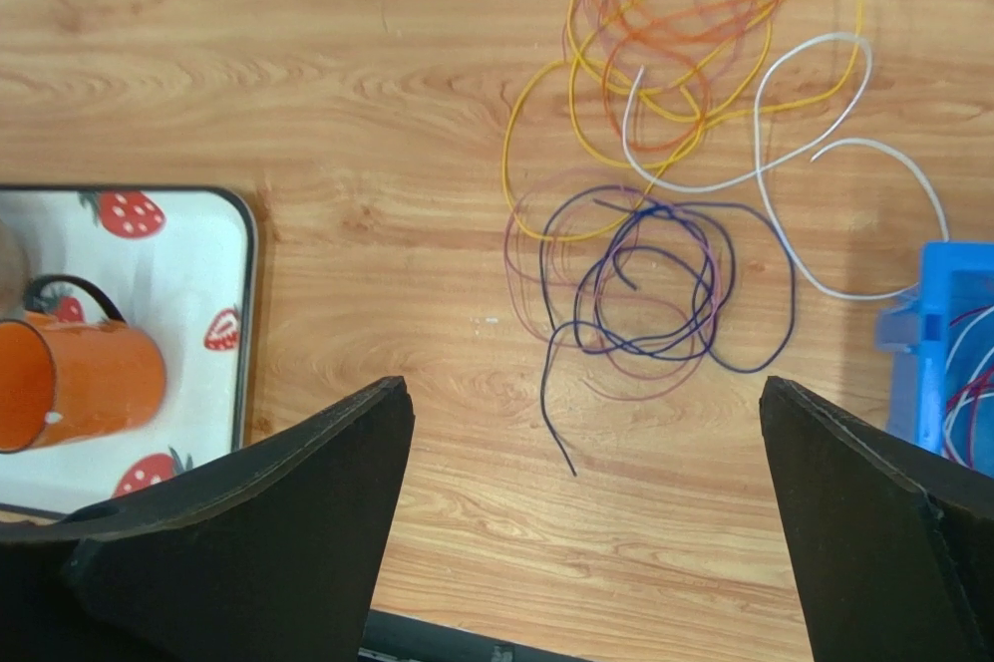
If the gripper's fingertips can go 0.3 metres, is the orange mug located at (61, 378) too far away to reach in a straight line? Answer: yes
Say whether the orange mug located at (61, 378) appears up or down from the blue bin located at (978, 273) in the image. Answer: down
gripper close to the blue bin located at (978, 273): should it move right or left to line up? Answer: right
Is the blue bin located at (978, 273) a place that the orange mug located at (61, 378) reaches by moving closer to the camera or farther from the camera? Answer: closer
